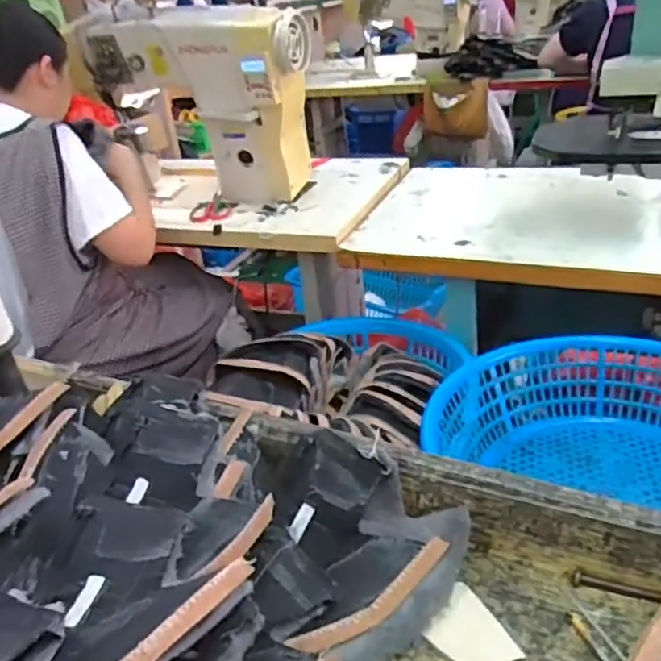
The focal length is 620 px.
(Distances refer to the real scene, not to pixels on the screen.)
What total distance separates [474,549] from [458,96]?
2.380 meters

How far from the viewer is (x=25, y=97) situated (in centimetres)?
119.8

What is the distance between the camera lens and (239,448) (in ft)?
2.111

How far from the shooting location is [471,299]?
122.7cm

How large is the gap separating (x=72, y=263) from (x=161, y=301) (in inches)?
10.36

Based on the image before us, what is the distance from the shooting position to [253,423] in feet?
2.178

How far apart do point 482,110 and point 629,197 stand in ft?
4.879

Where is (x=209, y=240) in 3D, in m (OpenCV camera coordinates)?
(-0.263, -0.196, 1.346)

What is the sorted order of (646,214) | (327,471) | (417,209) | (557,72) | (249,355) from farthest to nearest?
(557,72) → (417,209) → (646,214) → (249,355) → (327,471)

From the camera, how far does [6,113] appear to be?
1.176m

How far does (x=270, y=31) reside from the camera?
3.933 feet

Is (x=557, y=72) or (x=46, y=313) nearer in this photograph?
(x=46, y=313)

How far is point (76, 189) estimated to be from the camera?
113.5 cm

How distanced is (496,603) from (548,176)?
1.166m

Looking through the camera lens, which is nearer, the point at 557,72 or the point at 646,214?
the point at 646,214

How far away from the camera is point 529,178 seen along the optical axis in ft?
4.811

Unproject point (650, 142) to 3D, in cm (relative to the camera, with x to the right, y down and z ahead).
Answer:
(54.1, -31.9, 107.7)

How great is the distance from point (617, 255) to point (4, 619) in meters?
1.064

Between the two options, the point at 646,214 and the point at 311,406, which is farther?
the point at 646,214

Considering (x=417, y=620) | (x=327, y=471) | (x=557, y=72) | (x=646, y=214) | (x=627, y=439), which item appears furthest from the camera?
(x=557, y=72)

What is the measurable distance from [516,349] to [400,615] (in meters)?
0.632

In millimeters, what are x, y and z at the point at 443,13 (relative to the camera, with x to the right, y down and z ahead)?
(464, -1304, 2565)

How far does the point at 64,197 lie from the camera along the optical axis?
3.700 feet
